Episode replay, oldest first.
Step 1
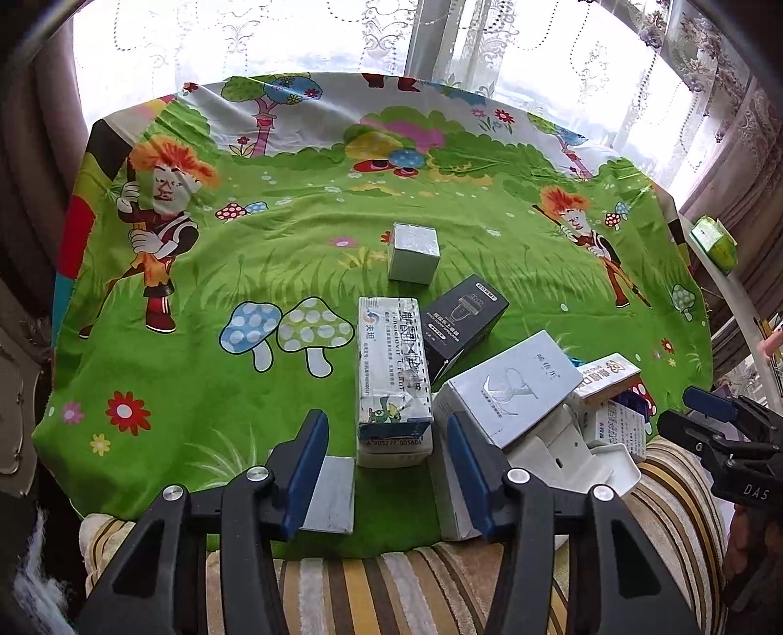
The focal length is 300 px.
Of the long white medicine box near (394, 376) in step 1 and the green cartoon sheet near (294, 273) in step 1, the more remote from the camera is the green cartoon sheet.
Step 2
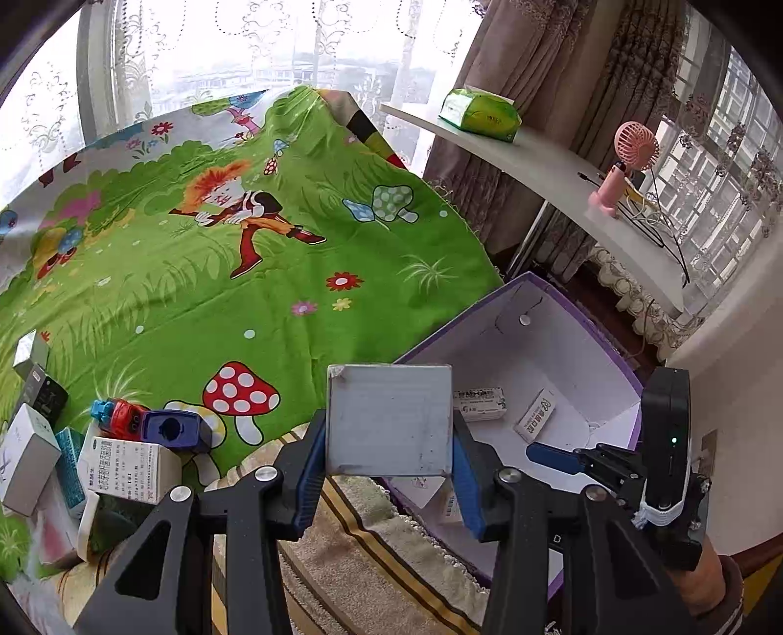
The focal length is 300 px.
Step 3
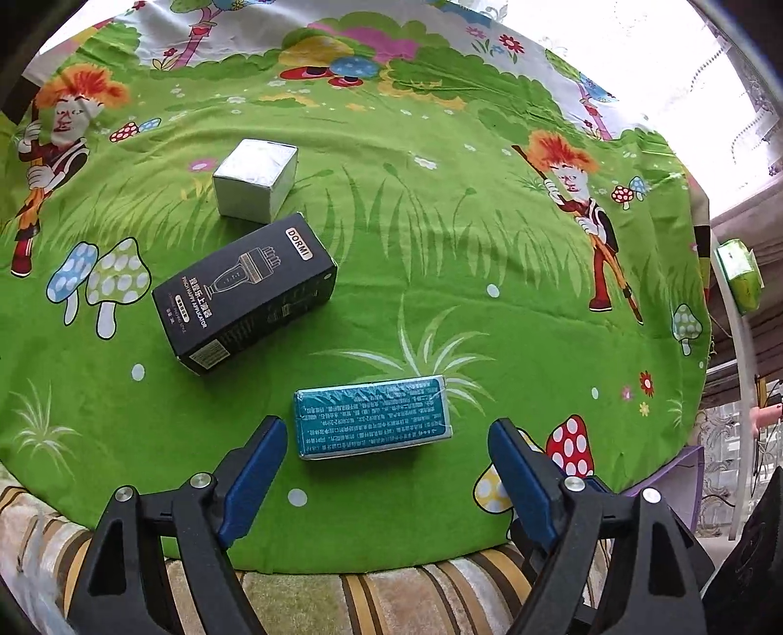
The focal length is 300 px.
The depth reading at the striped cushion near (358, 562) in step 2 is 114 millimeters.
